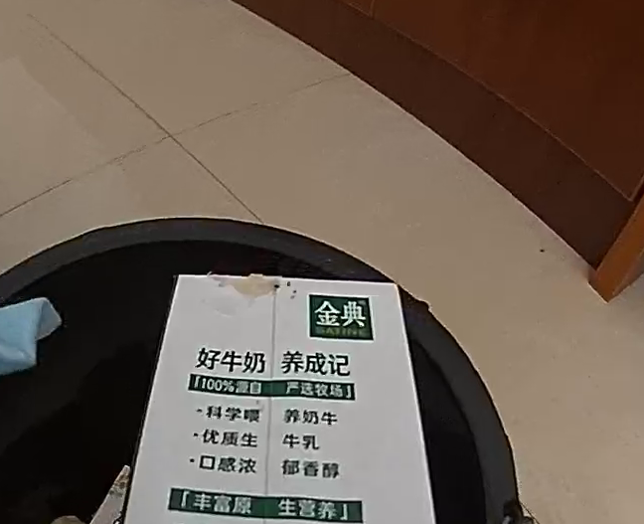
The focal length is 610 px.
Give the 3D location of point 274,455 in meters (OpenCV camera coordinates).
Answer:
(-0.008, 0.034, 0.103)

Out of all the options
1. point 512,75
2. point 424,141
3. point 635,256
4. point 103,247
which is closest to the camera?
point 103,247

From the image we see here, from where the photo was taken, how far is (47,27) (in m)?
0.895

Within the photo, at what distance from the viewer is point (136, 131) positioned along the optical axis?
699mm

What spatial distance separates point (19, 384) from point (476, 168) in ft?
1.927

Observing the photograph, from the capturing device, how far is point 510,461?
0.204 meters

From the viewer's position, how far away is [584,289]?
609mm

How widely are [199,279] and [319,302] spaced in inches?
1.15

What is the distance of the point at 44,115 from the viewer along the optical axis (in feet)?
2.354

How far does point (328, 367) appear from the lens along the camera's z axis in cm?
12.2

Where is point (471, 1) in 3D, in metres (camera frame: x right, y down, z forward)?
(0.159, -0.284, 0.598)

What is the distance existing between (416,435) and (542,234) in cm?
59.5

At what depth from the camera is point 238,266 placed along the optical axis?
26.7cm

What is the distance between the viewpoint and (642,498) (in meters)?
0.457

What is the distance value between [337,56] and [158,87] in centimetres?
24.4

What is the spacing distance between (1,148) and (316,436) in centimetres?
70.7

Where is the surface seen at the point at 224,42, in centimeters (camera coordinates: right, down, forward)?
(-13.4, -33.2, 86.0)

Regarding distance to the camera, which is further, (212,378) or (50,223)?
(50,223)

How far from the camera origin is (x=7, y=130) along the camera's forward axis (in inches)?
27.42

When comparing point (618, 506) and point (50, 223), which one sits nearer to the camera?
point (618, 506)

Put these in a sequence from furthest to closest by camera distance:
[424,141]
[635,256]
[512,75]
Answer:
[424,141]
[512,75]
[635,256]

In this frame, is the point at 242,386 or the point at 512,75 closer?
the point at 242,386

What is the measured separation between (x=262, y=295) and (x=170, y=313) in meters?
0.021
